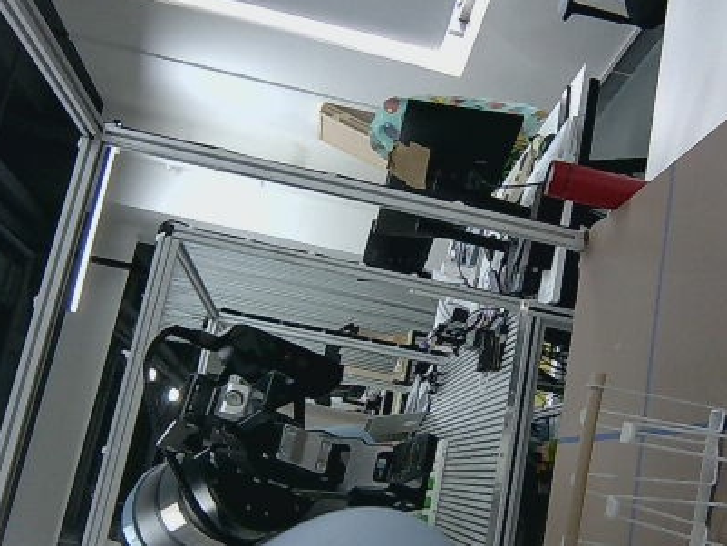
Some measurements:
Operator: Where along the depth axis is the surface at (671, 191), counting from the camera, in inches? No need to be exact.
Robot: I'd say 47 in.
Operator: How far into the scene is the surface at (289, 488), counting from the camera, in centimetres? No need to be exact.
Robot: I'd say 55 cm.
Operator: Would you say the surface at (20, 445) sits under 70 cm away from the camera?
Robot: no
